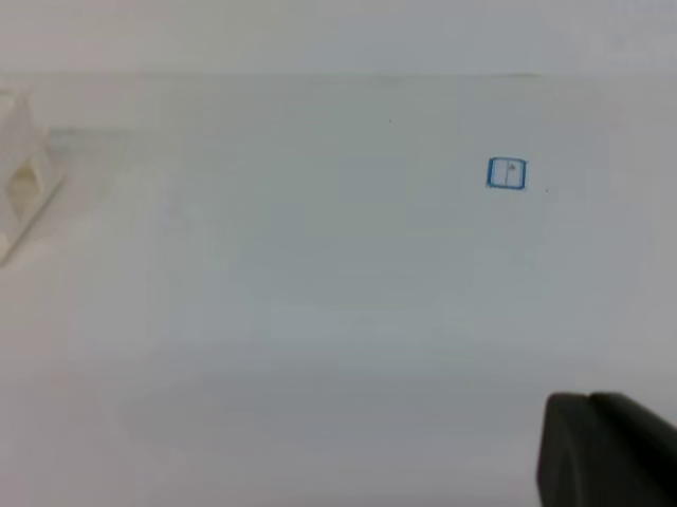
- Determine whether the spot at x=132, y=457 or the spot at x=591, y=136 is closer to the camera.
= spot at x=132, y=457
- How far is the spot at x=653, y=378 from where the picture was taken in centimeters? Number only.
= 29.8
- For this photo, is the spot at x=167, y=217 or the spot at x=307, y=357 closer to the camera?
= spot at x=307, y=357
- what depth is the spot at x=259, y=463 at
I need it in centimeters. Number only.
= 25.9
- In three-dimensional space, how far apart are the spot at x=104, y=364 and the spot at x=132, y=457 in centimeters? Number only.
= 5.2
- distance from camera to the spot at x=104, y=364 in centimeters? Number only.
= 29.1
